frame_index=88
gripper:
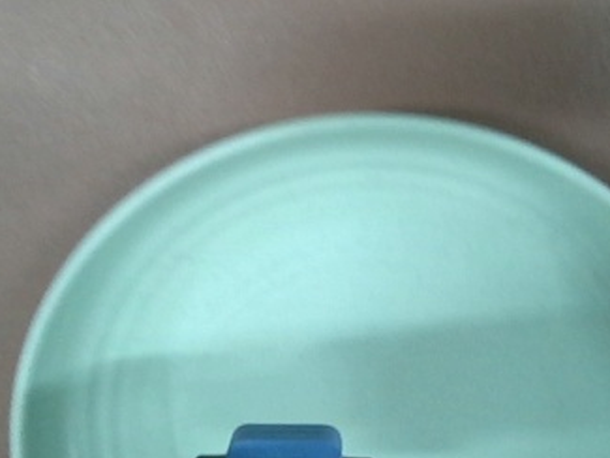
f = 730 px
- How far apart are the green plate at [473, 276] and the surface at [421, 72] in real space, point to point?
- Around 0.059 meters.
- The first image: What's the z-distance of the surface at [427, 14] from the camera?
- It's about 0.196 meters away.
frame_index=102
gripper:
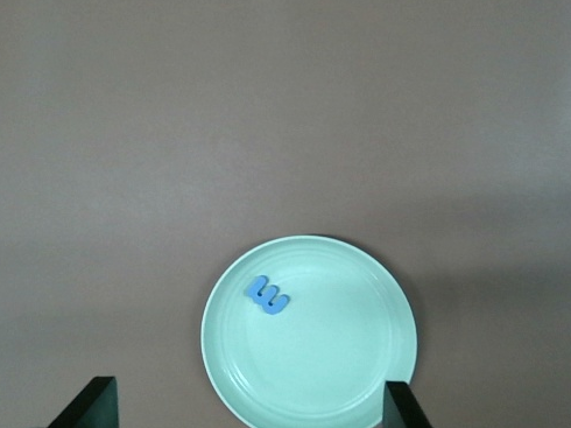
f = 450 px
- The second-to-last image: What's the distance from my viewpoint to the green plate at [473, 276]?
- That's 0.205 meters.
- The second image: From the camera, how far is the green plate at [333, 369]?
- Estimated at 0.434 meters.
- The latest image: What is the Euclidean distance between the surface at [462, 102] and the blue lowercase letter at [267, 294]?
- About 0.256 meters apart.
